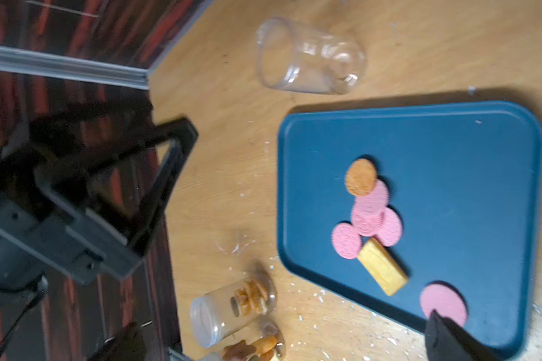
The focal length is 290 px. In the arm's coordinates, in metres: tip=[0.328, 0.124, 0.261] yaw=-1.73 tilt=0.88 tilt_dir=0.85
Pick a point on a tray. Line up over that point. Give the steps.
Tray: pixel (495, 144)
Where the gripper would land: (481, 220)
Gap right in the image: about 0.009 m
Gap up in the image: about 0.064 m
Image right, in the arm's axes = (cos(yaw), sin(yaw)) = (cos(-1.73), sin(-1.73)) = (-0.159, -0.987)
Image up, in the arm's axes = (-sin(yaw), cos(yaw)) = (0.987, -0.159)
Move = gap right * image right + gap up * image up = 0.009 * (-0.159, -0.987) + 0.064 * (0.987, -0.159) = (0.062, -0.019) m
Goal = tip + move = (0.328, 0.124) + (0.062, -0.019) = (0.390, 0.105) m
Distance to move = sqrt(0.062^2 + (-0.019)^2) = 0.065 m
Lined up already (within 0.02 m)? 0.065 >= 0.02, so no
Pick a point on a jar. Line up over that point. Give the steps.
Jar: pixel (308, 57)
Where the gripper would land: (481, 220)
Gap right in the image: about -0.127 m
Gap up in the image: about 0.144 m
Image right, in the arm's axes = (cos(yaw), sin(yaw)) = (cos(-1.73), sin(-1.73)) = (-0.159, -0.987)
Image up, in the arm's axes = (-sin(yaw), cos(yaw)) = (0.987, -0.159)
Move = gap right * image right + gap up * image up = -0.127 * (-0.159, -0.987) + 0.144 * (0.987, -0.159) = (0.162, 0.102) m
Goal = tip + move = (0.328, 0.124) + (0.162, 0.102) = (0.490, 0.226) m
Distance to move = sqrt(0.162^2 + 0.102^2) = 0.191 m
Lined up already (within 0.02 m)? 0.191 >= 0.02, so no
